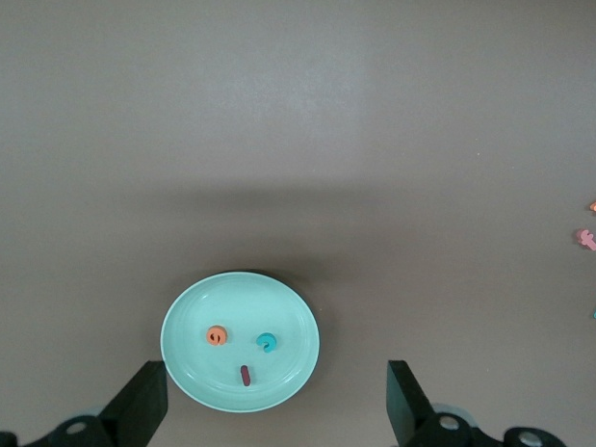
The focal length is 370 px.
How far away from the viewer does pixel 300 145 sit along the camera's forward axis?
1.441 feet

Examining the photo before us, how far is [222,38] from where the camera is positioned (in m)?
0.410

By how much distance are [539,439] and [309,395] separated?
464 millimetres

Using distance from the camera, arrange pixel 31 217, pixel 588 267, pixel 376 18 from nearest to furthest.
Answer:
pixel 376 18, pixel 31 217, pixel 588 267

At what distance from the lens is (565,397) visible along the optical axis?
1.744 ft

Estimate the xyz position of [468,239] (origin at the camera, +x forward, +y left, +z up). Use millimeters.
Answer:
(472, -218, -20)

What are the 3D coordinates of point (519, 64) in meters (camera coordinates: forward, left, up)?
(0.427, -0.256, 0.184)

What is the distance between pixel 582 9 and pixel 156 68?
18.91 inches

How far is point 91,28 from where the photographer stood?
0.403 meters

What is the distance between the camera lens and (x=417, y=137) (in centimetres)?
44.2

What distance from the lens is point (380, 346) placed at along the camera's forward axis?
1.648 feet

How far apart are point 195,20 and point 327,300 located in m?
0.361

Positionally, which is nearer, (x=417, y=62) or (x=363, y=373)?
(x=417, y=62)

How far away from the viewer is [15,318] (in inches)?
18.64

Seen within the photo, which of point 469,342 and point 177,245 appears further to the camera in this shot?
point 469,342

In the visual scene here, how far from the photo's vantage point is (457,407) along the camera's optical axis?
0.529m

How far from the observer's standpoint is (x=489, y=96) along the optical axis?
0.434m

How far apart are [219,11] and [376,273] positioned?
1.167 ft

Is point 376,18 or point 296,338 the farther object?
point 296,338

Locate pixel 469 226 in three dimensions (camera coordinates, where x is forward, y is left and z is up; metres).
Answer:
(0.469, -0.217, -0.004)

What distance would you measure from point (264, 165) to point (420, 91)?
20.0 cm

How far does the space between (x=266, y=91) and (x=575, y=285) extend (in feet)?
1.561

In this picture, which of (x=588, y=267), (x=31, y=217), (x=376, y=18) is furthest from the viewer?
(x=588, y=267)
